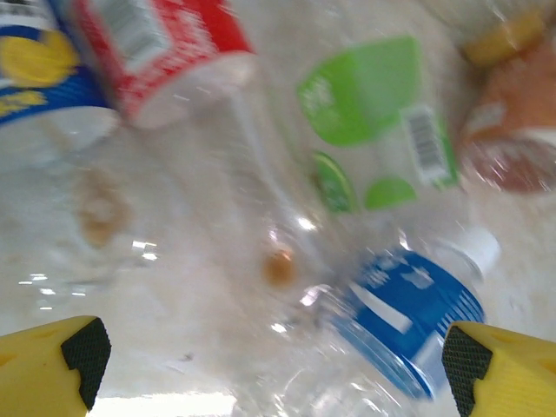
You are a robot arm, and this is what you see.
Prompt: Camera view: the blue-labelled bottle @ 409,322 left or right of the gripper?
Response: Right

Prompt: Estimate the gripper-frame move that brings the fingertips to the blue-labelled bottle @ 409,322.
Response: Right by 58 mm, then down by 36 mm, then forward by 42 mm

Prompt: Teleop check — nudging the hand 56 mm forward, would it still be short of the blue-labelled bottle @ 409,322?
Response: No

